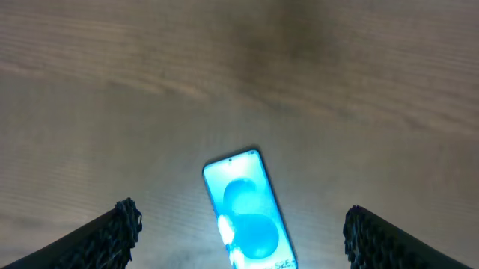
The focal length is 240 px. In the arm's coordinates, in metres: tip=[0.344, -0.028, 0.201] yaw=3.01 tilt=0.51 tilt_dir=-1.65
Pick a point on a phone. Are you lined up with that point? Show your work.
Phone: pixel (253, 232)
Spot straight below the gripper: (245, 171)
Offset right in the image: about 0.010 m
Offset up in the image: about -0.073 m
Image right, in the arm's axes = (cos(yaw), sin(yaw)) = (cos(3.01), sin(3.01)) = (-0.991, 0.131)
Image up, in the arm's axes = (-sin(yaw), cos(yaw)) = (-0.131, -0.991)
Move = offset right * image right + offset up * image up = 0.010 * (-0.991, 0.131) + (-0.073) * (-0.131, -0.991) = (0.000, 0.074) m
New position = tip + move = (0.344, -0.028) + (0.000, 0.074) = (0.344, 0.046) m
Distance to move = sqrt(0.000^2 + 0.074^2) = 0.074 m
Lined up (within 0.02 m)? 0.074 >= 0.02, so no
